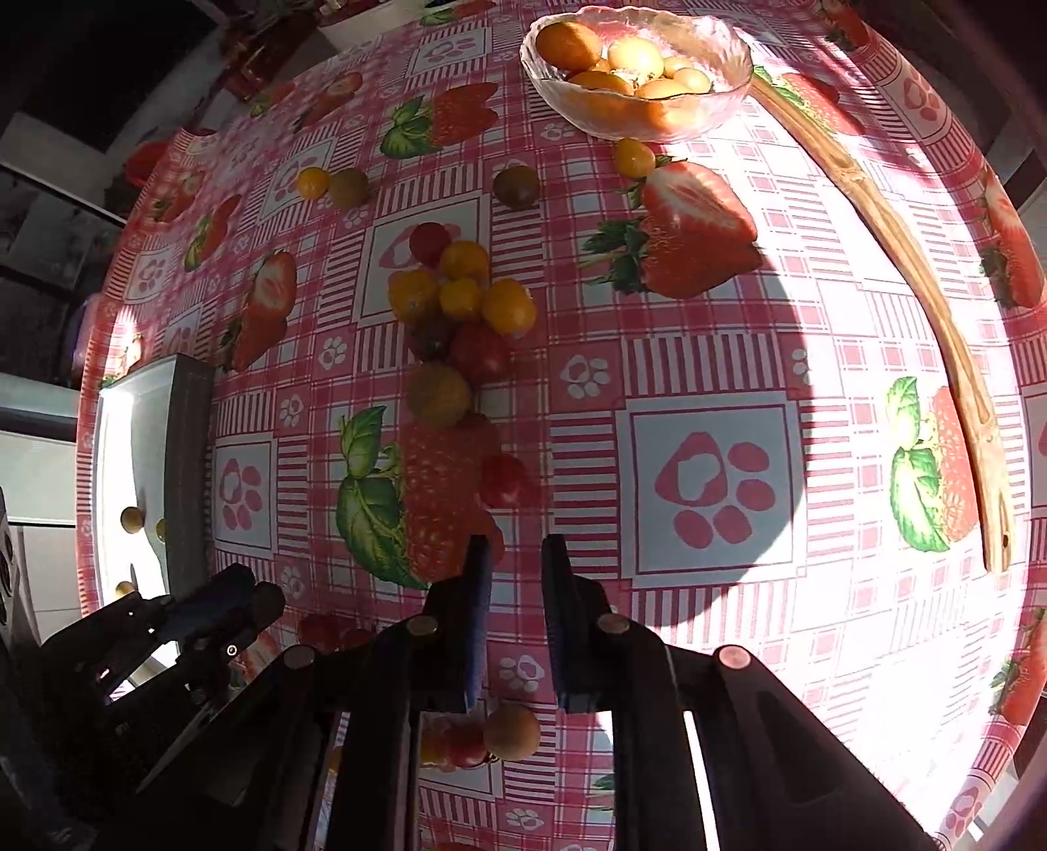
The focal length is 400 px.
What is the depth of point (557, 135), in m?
0.17
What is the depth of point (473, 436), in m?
0.16
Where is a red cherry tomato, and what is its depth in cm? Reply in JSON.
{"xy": [481, 353], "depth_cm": 14.9}
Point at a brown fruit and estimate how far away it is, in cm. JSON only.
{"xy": [510, 728], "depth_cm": 12.9}
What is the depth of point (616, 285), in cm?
15.4
